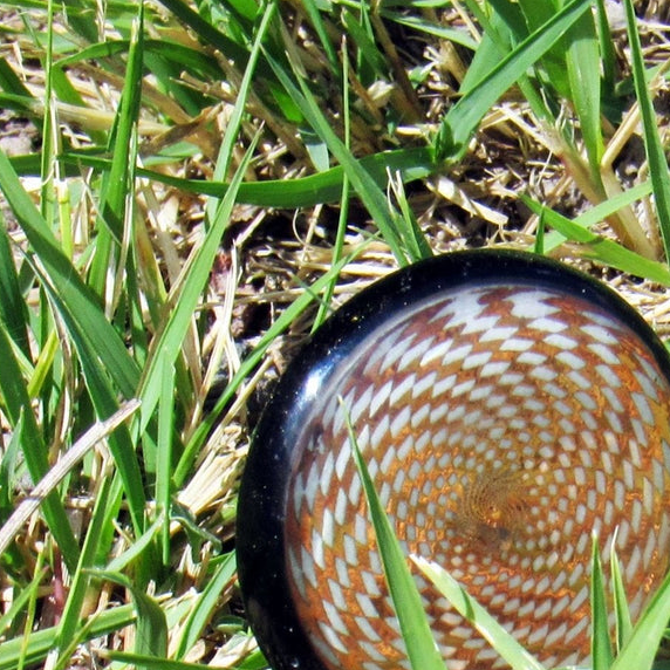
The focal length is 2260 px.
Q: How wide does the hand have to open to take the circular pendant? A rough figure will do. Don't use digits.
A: Four centimetres.
